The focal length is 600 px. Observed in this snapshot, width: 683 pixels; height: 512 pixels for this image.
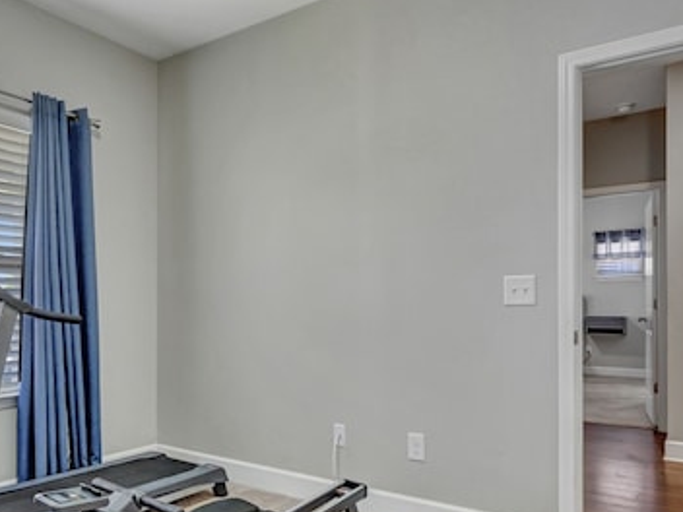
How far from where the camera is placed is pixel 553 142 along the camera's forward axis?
2524mm

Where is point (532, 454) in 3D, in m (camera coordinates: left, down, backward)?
(-0.78, 0.83, -2.48)

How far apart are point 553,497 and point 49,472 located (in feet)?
7.79

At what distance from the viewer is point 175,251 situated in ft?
12.1

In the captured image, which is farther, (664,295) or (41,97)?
(664,295)

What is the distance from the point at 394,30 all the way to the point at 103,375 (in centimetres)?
245

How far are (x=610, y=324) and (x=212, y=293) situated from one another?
6805 millimetres

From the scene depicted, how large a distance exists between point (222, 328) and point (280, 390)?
0.54 meters

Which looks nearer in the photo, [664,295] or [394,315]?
[394,315]

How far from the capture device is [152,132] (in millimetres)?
3780

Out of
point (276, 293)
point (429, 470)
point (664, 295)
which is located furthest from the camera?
point (664, 295)

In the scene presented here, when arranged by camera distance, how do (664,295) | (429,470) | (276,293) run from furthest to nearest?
(664,295), (276,293), (429,470)

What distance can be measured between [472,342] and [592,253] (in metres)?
6.92

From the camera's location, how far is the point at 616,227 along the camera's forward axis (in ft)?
28.3

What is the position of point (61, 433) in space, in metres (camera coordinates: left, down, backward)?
(1.45, 0.92, -2.91)

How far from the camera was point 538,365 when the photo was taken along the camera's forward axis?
2.49 metres

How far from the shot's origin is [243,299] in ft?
11.1

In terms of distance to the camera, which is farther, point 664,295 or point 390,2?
point 664,295

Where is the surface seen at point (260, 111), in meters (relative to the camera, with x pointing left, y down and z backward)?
(0.46, -0.80, -3.38)

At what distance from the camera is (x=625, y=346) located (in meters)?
8.60

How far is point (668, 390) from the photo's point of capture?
419 cm

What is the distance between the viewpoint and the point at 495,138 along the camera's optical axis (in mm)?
2663

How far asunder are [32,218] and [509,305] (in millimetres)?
2324
